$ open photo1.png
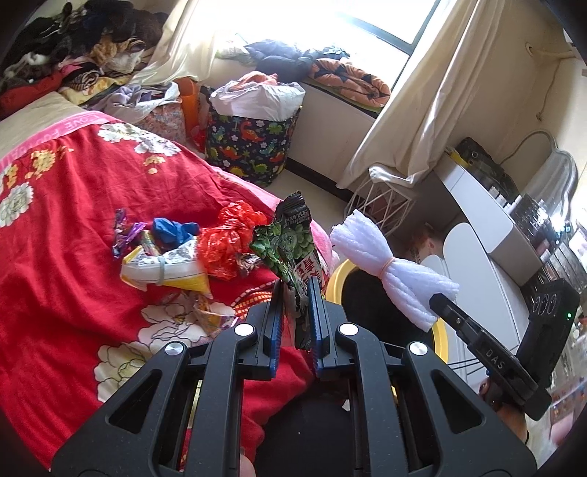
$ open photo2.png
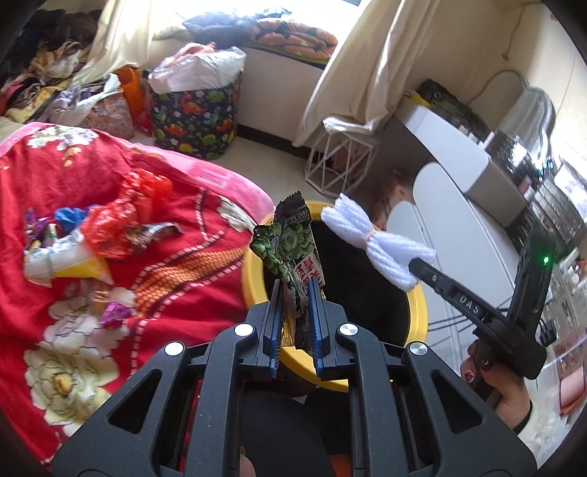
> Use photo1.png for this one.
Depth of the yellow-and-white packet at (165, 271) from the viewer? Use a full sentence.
The yellow-and-white packet at (165, 271) appears at a camera distance of 0.194 m.
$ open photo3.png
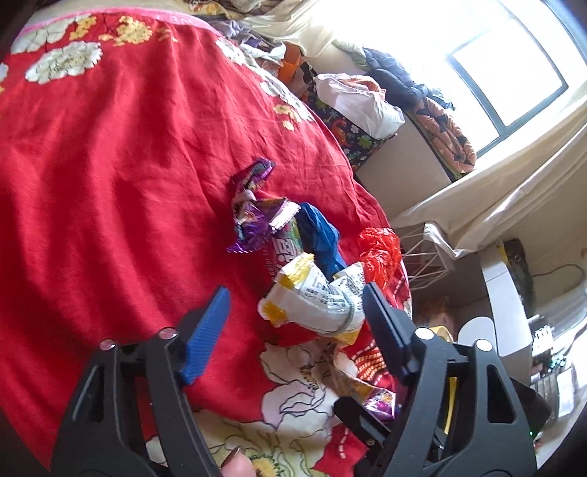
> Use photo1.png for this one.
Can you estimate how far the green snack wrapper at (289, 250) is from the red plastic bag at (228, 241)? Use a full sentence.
The direct distance between the red plastic bag at (228, 241) and the green snack wrapper at (289, 250) works out to 0.179 m.
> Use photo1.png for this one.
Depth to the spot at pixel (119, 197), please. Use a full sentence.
The distance from the camera to the spot at pixel (119, 197) is 0.270 m.
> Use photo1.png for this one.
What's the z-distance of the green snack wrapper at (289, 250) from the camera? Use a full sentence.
The z-distance from the camera to the green snack wrapper at (289, 250) is 0.113 m.
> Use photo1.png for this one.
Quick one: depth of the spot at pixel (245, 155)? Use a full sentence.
The camera is separated from the spot at pixel (245, 155) by 1.184 m.
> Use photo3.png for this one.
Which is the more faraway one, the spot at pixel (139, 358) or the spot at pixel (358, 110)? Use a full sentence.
Of the spot at pixel (139, 358) and the spot at pixel (358, 110), the more distant from the viewpoint is the spot at pixel (358, 110).
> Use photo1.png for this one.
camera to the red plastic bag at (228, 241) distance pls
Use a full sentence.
The camera is separated from the red plastic bag at (228, 241) by 0.274 m.
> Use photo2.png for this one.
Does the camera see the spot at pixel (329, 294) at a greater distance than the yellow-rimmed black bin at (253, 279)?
yes
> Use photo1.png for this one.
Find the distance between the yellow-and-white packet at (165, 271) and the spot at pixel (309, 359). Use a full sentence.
Between the yellow-and-white packet at (165, 271) and the spot at pixel (309, 359), the distance is 0.209 m.
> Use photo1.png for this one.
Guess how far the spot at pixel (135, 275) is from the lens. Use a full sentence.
The photo places the spot at pixel (135, 275) at a depth of 0.176 m.
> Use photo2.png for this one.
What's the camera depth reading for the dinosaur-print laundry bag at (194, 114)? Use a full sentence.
The dinosaur-print laundry bag at (194, 114) appears at a camera distance of 0.938 m.
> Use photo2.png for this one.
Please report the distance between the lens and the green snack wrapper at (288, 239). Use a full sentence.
The green snack wrapper at (288, 239) appears at a camera distance of 0.116 m.
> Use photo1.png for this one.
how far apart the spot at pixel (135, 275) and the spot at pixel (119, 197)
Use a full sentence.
The distance of the spot at pixel (135, 275) from the spot at pixel (119, 197) is about 0.180 m.
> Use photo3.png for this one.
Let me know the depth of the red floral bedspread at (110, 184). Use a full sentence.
From the lens, the red floral bedspread at (110, 184) is about 0.094 m away.
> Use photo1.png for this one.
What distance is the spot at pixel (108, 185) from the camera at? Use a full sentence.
Looking through the camera, the spot at pixel (108, 185) is about 0.275 m away.
